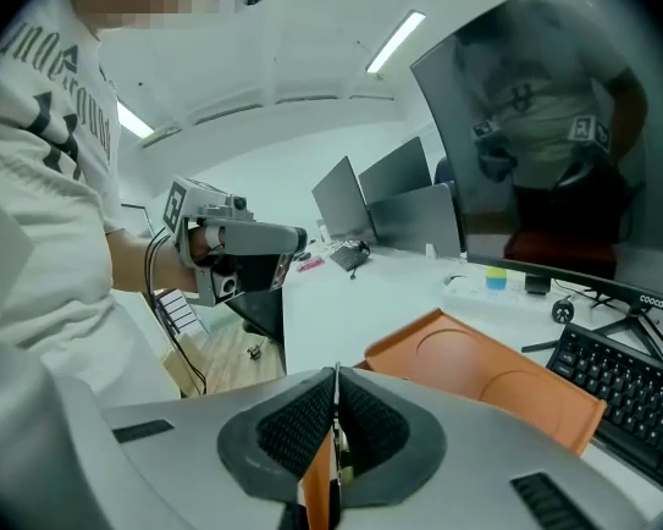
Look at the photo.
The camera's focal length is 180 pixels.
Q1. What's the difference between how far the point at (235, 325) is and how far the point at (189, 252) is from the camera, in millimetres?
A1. About 2523 millimetres

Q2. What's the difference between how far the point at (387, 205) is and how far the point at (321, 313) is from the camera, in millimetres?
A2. About 229 millimetres

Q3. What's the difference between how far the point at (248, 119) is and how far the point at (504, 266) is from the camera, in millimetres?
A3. About 2457 millimetres

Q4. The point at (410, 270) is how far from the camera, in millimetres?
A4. About 622 millimetres

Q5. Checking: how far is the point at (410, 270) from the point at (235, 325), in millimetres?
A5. About 2950 millimetres

